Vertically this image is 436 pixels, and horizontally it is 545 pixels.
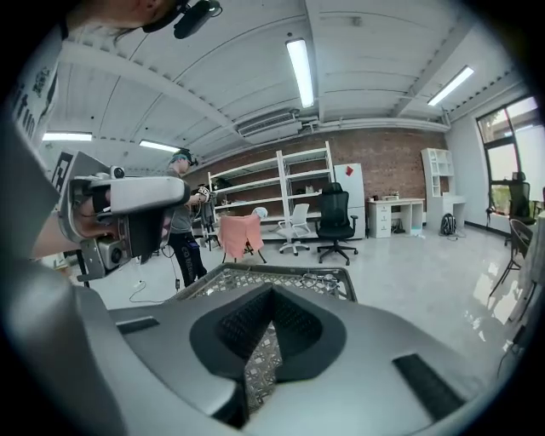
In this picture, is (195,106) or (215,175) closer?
(195,106)

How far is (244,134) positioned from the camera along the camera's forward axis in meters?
2.25

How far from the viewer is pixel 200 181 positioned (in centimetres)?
356.7

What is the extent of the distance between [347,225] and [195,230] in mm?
4170

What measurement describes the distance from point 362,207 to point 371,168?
40.35 inches

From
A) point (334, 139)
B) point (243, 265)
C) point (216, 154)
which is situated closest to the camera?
point (243, 265)

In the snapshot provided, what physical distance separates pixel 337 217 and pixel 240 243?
1.39 m

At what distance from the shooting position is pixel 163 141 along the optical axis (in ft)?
6.58

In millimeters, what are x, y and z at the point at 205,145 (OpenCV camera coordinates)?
(-1668, -1756, 2736)

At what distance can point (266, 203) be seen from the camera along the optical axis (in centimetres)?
291.8

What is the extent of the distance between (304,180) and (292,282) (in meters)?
2.50

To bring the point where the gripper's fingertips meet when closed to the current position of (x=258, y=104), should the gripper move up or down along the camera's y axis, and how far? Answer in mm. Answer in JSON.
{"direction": "up", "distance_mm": 1946}

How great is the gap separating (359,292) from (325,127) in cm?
277.3

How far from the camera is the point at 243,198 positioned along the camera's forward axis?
3135 millimetres

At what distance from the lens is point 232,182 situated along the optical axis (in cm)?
316.8

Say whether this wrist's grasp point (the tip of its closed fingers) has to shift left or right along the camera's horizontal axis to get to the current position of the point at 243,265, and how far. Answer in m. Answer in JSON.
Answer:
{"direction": "left", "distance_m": 0.135}

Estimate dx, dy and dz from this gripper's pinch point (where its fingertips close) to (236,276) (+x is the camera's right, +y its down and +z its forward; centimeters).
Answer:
(-14.6, 19.8, 38.8)

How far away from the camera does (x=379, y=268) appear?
1.16 m

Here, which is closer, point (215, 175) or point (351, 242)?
point (351, 242)

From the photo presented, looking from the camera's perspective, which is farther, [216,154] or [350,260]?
[216,154]

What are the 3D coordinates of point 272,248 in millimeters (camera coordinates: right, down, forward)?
(-3, 574, 2248)

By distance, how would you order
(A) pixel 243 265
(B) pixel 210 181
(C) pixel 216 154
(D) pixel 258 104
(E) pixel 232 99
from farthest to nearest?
1. (C) pixel 216 154
2. (B) pixel 210 181
3. (D) pixel 258 104
4. (E) pixel 232 99
5. (A) pixel 243 265

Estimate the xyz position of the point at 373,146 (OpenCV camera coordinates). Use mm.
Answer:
(2117, -1462, 2111)

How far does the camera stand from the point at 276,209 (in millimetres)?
2869

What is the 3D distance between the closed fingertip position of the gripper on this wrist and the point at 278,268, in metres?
0.43

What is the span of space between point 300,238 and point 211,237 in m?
2.05

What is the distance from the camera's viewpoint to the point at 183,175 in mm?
3816
